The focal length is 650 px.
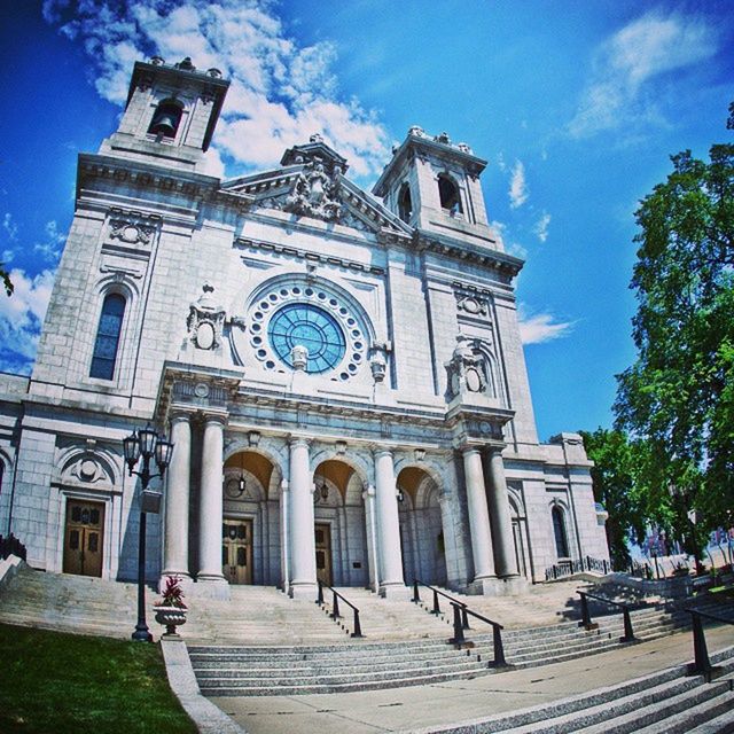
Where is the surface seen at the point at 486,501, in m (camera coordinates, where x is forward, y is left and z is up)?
(23.20, -4.29, -4.82)

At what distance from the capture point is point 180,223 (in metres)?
26.8

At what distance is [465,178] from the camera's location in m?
37.1

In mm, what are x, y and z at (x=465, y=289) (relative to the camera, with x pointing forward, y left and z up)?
(32281, -4882, 3854)

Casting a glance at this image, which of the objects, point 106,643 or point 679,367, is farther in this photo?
point 679,367

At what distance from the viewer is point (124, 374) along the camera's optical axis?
2347cm

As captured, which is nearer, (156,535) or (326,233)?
(156,535)

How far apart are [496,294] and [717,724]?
2685 centimetres

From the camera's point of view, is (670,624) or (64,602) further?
(670,624)

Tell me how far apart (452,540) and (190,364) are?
11166 millimetres

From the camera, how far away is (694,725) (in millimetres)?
7758

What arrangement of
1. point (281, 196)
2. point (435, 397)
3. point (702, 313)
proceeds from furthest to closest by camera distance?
point (281, 196) > point (435, 397) > point (702, 313)

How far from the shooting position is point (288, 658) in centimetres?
1282

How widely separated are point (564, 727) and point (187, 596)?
41.3ft

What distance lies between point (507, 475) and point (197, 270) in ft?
51.6

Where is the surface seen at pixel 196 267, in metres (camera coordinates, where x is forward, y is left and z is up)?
(26.31, 6.91, 4.03)

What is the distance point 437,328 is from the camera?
30.1m

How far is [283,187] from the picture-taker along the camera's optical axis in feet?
98.7

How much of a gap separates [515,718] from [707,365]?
16817 millimetres

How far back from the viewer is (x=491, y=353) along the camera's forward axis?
103ft

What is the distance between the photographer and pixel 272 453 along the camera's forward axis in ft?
69.0

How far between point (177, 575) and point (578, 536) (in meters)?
19.6

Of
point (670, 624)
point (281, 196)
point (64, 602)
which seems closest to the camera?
point (64, 602)
